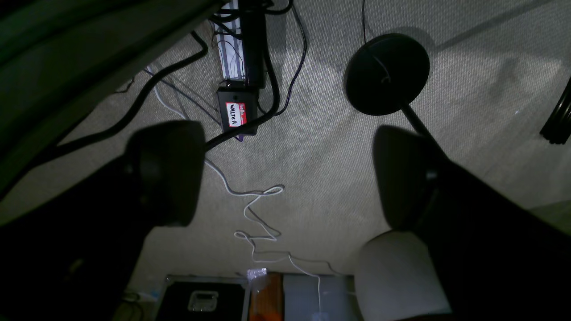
Prompt: Pixel (525,18) is how far from the camera? In millimeters, please. No need to be exact. Just the number.
Response: 490

Prompt: Work out how far pixel (282,35) is from pixel (455,55). In millimeters, please. No need to be exact. Just the number.
Response: 387

Prompt: Between pixel (480,70) and pixel (525,18), what's the distance? In millimeters, please. No need to be exact. Just the number.
Response: 117

Prompt: Could you estimate how far pixel (337,75) is from the camera? In millimeters, please. No need to be exact. Just the number.
Response: 580

Prompt: is pixel (282,35) further away than 320 millimeters from cam
Yes or no?
Response: yes

